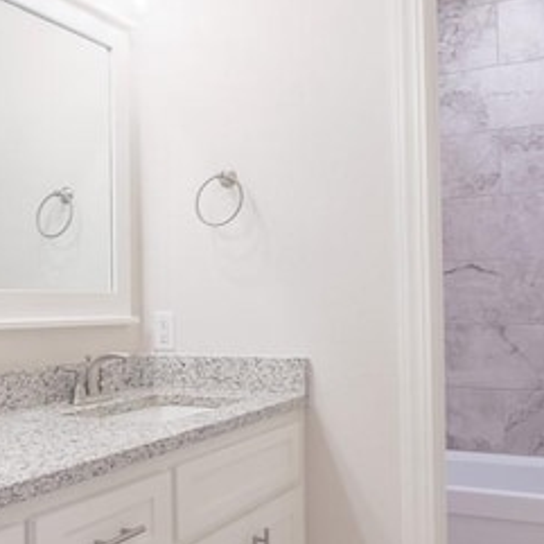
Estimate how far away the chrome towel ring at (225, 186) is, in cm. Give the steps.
Endpoints: (219, 171), (219, 228)
Actual span ≈ 16.1 cm
Apparent span = 228 - 171 = 57 px
Focal length ≈ 740 px
Distance from the camera = focal length * actual span / apparent span = 740 * 16.1 / 57 = 209.0 cm
